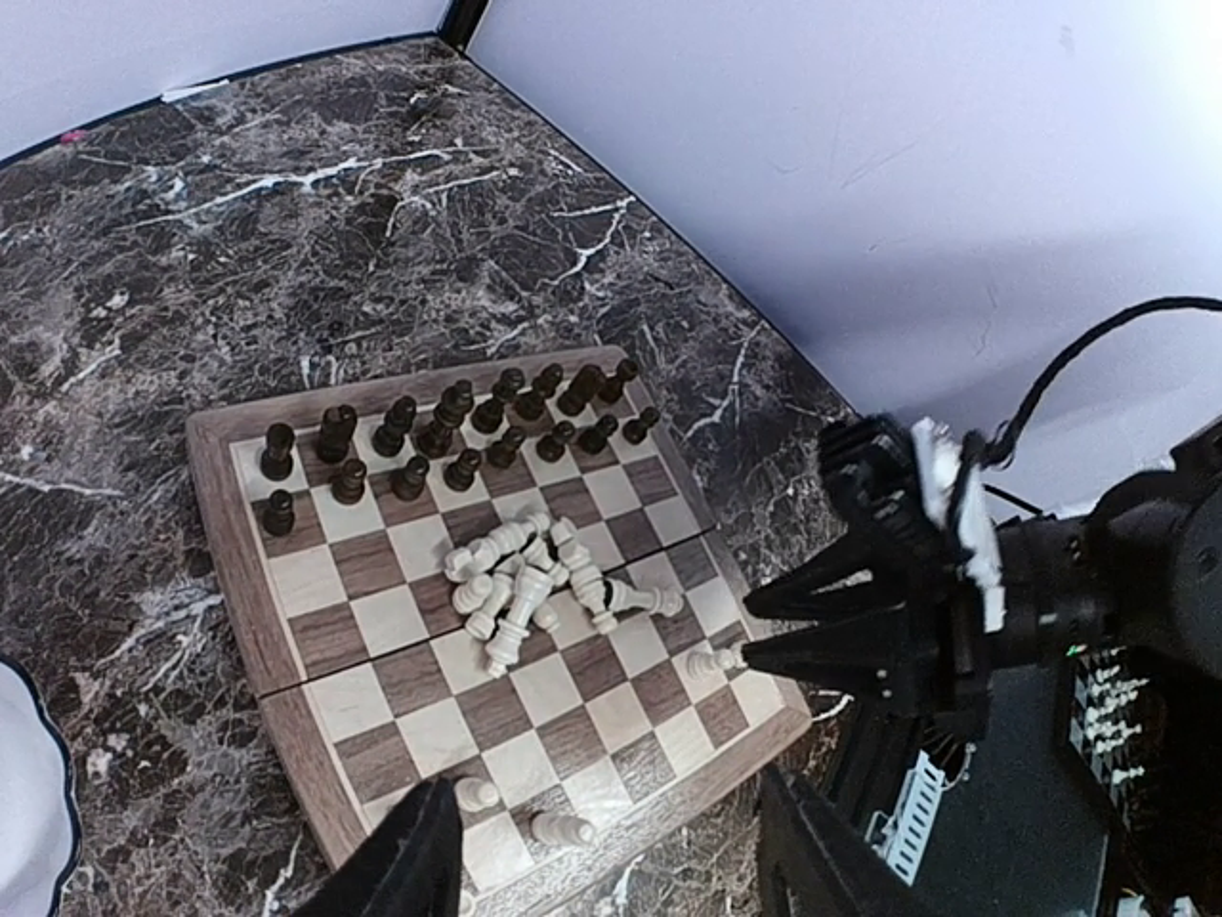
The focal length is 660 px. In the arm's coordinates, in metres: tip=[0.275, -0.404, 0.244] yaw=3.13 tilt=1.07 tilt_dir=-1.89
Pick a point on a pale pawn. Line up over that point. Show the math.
Pale pawn: at (554, 830)
Where the gripper would land: (376, 816)
Error right in the picture ≈ 0.079 m
Error up in the picture ≈ 0.000 m
Picture right, in the arm's axes = (cos(yaw), sin(yaw)) = (cos(3.13), sin(3.13)) = (-1.000, 0.012)
Picture up, in the arm's axes = (-sin(yaw), cos(yaw)) = (-0.012, -1.000)
Move = error right * picture right + error up * picture up = 0.079 * (-1.000, 0.012) + 0.000 * (-0.012, -1.000) = (-0.079, 0.001) m
New position = tip + move = (0.275, -0.404) + (-0.079, 0.001) = (0.196, -0.403) m
Distance to move = sqrt((-0.079)^2 + 0.001^2) = 0.079 m
Lined up to begin with (within 0.02 m)? 0.079 >= 0.02, so no
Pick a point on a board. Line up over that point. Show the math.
Board: at (379, 702)
Where the gripper would land: (376, 816)
Error right in the picture ≈ -0.003 m
Error up in the picture ≈ 0.052 m
Picture right, in the arm's axes = (cos(yaw), sin(yaw)) = (cos(3.13), sin(3.13)) = (-1.000, 0.012)
Picture up, in the arm's axes = (-sin(yaw), cos(yaw)) = (-0.012, -1.000)
Move = error right * picture right + error up * picture up = -0.003 * (-1.000, 0.012) + 0.052 * (-0.012, -1.000) = (0.002, -0.052) m
New position = tip + move = (0.275, -0.404) + (0.002, -0.052) = (0.277, -0.456) m
Distance to move = sqrt(0.002^2 + (-0.052)^2) = 0.052 m
Lined up to begin with (within 0.02 m)? 0.052 >= 0.02, so no
